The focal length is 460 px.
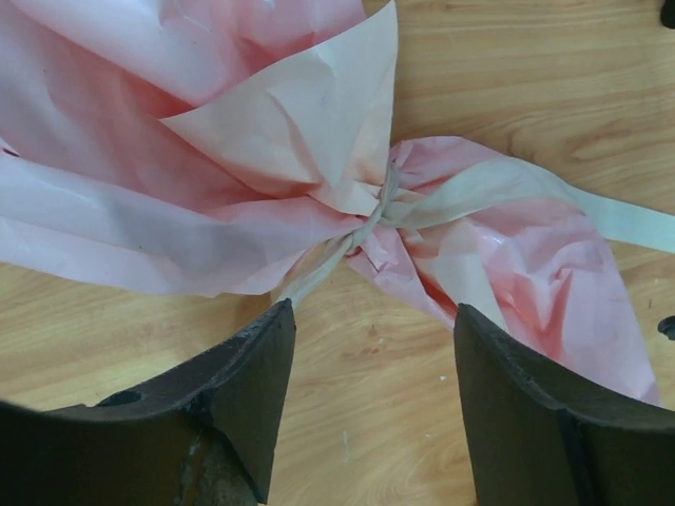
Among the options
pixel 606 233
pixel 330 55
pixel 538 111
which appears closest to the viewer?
pixel 330 55

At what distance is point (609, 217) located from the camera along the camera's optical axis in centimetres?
27.7

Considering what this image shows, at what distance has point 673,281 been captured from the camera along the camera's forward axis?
307 millimetres

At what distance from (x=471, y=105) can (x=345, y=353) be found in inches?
5.94

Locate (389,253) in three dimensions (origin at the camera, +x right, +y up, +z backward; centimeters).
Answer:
(2.3, 0.0, -19.5)

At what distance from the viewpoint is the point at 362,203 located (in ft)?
0.57

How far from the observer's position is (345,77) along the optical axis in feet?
0.46

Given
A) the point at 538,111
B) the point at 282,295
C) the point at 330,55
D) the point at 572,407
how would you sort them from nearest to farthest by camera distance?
1. the point at 572,407
2. the point at 330,55
3. the point at 282,295
4. the point at 538,111

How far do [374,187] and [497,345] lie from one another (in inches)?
3.56

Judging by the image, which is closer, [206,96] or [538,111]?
[206,96]

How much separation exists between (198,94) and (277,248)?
54mm

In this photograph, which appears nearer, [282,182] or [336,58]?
[336,58]

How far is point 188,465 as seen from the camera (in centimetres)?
6.5

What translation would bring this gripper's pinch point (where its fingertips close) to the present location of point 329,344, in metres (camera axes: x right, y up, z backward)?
(-0.016, -0.031, -0.101)

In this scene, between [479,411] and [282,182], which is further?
[282,182]

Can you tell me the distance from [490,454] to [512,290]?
0.11 meters

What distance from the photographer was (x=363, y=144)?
6.27 inches

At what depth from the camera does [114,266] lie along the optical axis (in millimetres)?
141

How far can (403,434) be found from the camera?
277 mm

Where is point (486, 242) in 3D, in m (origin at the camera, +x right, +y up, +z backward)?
(0.064, 0.004, -0.190)

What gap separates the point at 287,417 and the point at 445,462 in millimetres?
114

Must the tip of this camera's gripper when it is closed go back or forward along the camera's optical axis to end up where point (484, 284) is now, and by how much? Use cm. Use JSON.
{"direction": "forward", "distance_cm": 3.7}

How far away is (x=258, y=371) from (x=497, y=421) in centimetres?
5.3

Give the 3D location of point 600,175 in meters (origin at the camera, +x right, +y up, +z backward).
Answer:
(0.163, 0.048, -0.269)

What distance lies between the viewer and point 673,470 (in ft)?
0.14

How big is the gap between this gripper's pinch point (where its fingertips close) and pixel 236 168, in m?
0.07

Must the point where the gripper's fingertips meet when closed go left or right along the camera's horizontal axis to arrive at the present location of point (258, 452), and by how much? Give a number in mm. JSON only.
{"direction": "left", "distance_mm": 30}
